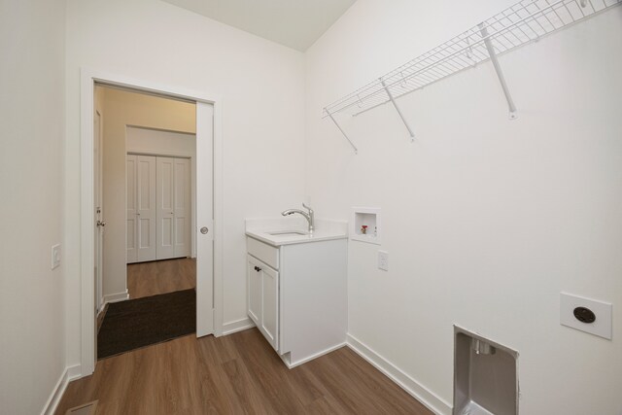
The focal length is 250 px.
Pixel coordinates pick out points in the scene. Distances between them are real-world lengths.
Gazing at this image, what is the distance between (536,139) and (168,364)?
2490 millimetres

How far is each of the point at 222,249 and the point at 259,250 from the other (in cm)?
37

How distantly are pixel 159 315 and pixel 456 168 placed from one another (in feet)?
9.38

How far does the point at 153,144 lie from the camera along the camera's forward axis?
13.9 ft

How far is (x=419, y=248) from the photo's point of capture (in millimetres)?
1466

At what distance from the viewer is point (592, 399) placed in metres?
0.89

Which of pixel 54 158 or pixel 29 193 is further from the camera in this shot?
pixel 54 158

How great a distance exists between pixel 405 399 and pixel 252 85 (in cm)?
263

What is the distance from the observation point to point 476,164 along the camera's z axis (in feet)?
3.92

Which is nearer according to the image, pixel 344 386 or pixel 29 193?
pixel 29 193

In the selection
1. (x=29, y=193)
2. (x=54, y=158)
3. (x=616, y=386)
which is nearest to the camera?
(x=616, y=386)

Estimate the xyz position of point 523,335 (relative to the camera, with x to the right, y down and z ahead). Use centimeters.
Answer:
(91, 55, 106)

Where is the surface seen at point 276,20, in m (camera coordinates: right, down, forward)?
(-0.29, -1.58, 2.09)

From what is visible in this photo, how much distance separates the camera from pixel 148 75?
1.84m

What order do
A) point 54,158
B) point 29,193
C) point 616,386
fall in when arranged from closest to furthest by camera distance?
1. point 616,386
2. point 29,193
3. point 54,158

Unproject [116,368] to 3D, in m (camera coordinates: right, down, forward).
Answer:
(-1.34, 1.11, 1.69)

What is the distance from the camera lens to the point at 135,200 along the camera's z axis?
14.0 ft

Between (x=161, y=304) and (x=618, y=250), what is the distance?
339 centimetres

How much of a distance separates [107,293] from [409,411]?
313 cm

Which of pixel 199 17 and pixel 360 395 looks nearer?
pixel 360 395

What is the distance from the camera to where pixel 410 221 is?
59.4 inches

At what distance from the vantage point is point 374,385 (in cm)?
156

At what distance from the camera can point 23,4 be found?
3.58 ft
